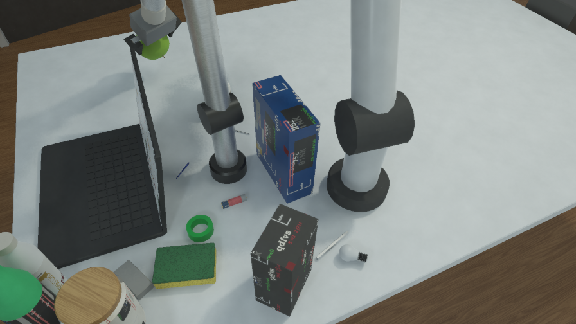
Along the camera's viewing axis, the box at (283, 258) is 0.50 m out.
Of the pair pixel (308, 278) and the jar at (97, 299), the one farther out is pixel (308, 278).
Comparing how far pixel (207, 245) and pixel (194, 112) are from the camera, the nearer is pixel (207, 245).
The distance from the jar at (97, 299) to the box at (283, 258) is 0.25 m.
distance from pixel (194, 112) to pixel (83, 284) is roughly 0.52 m
